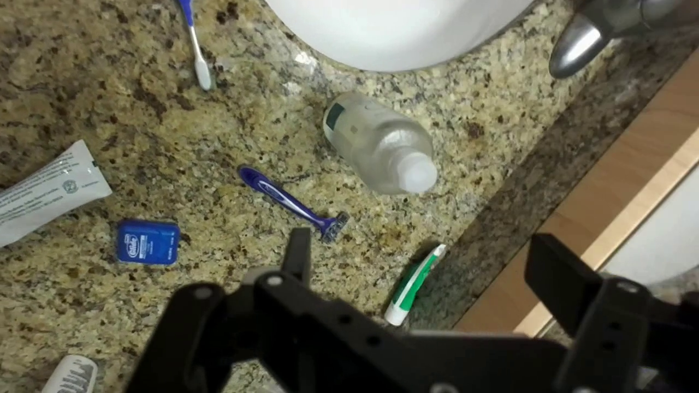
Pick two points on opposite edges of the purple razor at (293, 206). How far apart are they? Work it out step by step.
True size ≈ 11.1 cm
Opposite edges: (246, 183), (340, 230)
Size in pixels = √((340 - 246)² + (230 - 183)²) = 105 px
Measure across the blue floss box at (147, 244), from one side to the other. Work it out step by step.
True size ≈ 4.2 cm
Opposite edges: (146, 264), (149, 221)
Size in pixels = √((149 - 146)² + (264 - 221)²) = 43 px
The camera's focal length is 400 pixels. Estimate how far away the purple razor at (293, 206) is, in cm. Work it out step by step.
Distance = focal length · true size / size in pixels = 400 · 11.1 / 105 = 42.3 cm
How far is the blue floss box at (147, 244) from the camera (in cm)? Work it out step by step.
Distance = focal length · true size / size in pixels = 400 · 4.2 / 43 = 39.1 cm
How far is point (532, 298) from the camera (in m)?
0.369
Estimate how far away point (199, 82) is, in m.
0.330
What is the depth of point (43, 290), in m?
0.381
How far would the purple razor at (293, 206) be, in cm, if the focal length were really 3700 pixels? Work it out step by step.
Distance = focal length · true size / size in pixels = 3700 · 11.1 / 105 = 391.1 cm
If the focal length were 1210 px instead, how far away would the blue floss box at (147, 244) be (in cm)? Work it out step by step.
Distance = focal length · true size / size in pixels = 1210 · 4.2 / 43 = 118.2 cm
